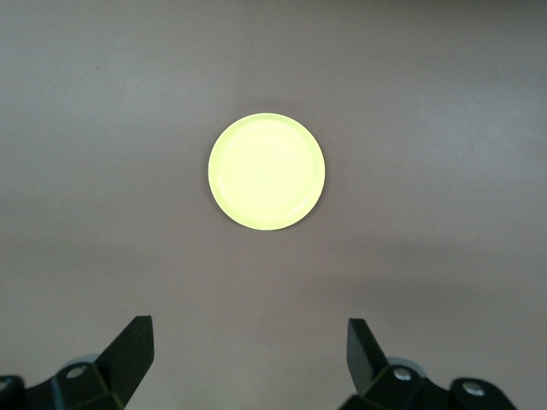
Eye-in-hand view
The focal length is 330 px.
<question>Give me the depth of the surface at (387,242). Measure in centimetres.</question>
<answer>55.8 cm</answer>
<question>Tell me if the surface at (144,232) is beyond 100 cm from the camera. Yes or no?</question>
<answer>no</answer>
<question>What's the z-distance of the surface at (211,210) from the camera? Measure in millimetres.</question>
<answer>553 mm</answer>
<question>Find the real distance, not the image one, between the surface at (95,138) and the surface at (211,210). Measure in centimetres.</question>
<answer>22.2 cm</answer>
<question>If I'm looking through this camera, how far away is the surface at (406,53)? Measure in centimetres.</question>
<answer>51.4 cm</answer>
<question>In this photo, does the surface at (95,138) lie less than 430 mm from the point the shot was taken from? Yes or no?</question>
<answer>no</answer>
